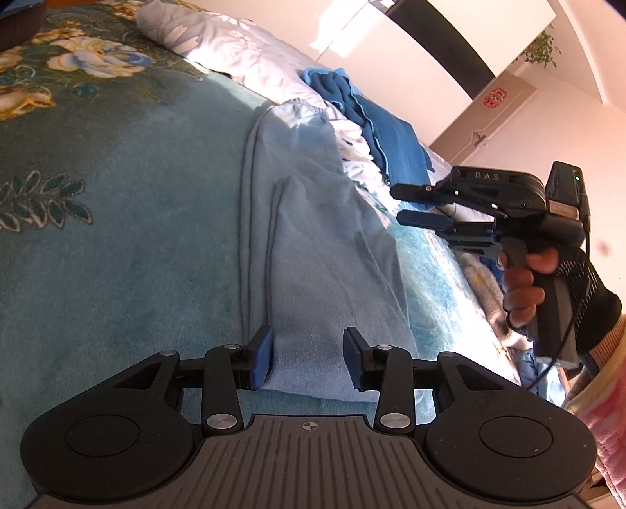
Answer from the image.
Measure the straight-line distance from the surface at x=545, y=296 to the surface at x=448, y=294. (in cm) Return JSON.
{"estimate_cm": 24.7}
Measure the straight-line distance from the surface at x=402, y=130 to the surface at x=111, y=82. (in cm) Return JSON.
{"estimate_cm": 60.3}
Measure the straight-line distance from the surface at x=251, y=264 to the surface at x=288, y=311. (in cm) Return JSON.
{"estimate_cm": 4.8}
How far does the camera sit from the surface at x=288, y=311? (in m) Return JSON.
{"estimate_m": 0.187}
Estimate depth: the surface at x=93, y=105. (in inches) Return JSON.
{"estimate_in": 8.3}
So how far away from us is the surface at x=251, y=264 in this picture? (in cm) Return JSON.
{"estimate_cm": 21.0}
